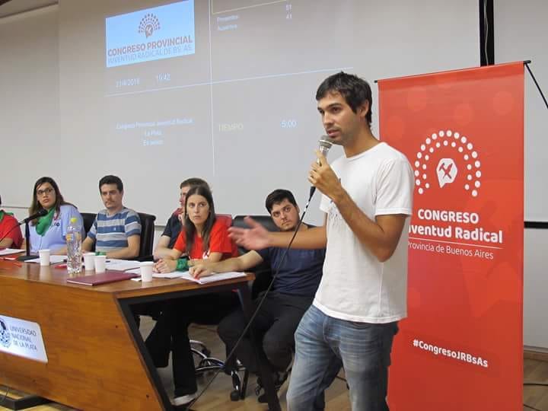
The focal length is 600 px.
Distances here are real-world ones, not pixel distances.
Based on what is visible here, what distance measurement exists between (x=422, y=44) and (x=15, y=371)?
2949mm

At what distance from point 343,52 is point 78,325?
7.89 feet

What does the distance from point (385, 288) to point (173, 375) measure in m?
1.88

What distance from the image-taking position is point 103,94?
5340 millimetres

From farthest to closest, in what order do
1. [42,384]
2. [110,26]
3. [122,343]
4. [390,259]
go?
1. [110,26]
2. [42,384]
3. [122,343]
4. [390,259]

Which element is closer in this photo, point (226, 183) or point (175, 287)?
point (175, 287)

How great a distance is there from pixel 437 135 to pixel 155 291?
53.4 inches

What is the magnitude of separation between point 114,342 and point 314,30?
2.51 meters

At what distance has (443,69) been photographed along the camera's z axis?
3545 mm

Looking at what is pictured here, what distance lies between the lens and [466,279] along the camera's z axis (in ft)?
7.93

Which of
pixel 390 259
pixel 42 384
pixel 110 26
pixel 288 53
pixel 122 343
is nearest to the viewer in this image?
pixel 390 259

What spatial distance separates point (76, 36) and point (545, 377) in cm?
473

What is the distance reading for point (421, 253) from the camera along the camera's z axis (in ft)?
8.39

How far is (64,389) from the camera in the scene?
9.35ft

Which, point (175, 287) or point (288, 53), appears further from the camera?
point (288, 53)

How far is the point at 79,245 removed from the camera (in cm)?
299

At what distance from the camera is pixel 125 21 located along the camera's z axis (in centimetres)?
512

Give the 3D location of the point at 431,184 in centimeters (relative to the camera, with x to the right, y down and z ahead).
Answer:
(66, -9, 251)

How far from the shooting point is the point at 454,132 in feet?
8.02

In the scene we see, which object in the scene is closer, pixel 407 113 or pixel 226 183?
pixel 407 113

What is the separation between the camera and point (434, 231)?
251 cm

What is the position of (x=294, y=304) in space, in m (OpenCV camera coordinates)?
(0.11, 0.50, 3.01)

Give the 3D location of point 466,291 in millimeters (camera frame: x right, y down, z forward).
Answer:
(780, 348, 2424)
